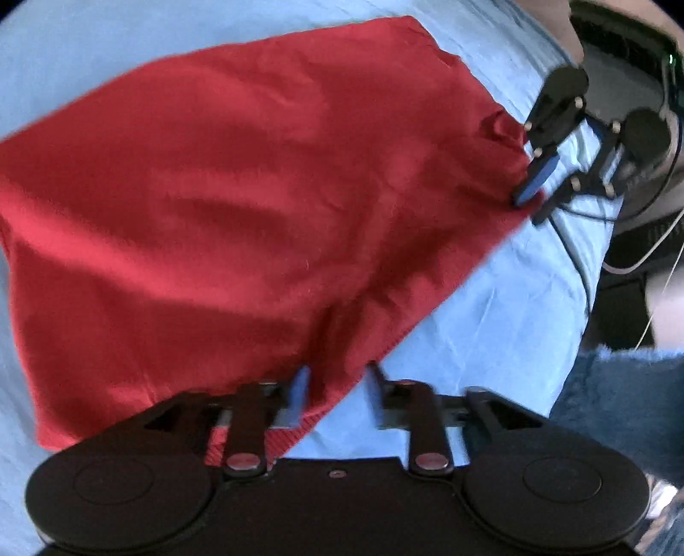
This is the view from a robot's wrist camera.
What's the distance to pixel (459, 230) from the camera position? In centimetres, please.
Approximately 23.4 centimetres.

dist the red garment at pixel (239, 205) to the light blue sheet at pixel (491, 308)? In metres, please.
Just about 0.207 metres.

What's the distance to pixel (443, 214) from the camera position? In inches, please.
The camera is 9.3 inches from pixel (443, 214).

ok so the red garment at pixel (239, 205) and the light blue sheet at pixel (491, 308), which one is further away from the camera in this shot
It would be the light blue sheet.

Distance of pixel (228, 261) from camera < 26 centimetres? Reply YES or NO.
YES.

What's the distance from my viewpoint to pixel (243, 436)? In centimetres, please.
I'd say 7.0 centimetres.

